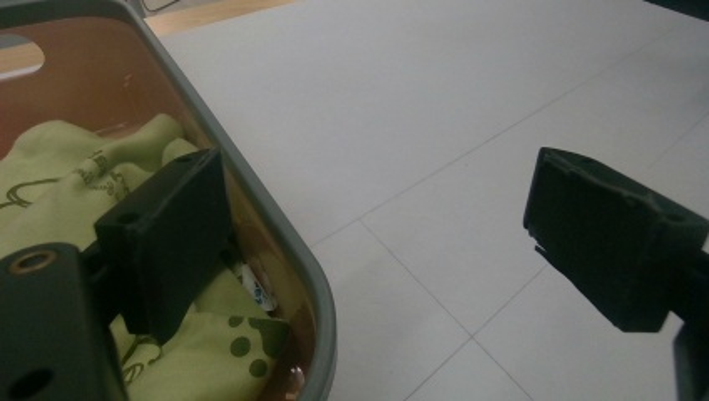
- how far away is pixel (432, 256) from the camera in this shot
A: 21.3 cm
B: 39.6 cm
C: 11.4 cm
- A
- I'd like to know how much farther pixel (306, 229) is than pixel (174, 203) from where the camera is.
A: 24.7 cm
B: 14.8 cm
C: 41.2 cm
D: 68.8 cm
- B
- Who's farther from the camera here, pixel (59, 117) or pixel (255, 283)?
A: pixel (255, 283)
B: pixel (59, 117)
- B
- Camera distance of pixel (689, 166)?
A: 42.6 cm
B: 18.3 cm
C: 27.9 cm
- C
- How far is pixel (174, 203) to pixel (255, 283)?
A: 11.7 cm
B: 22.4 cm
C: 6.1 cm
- A
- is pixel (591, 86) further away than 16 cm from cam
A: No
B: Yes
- B
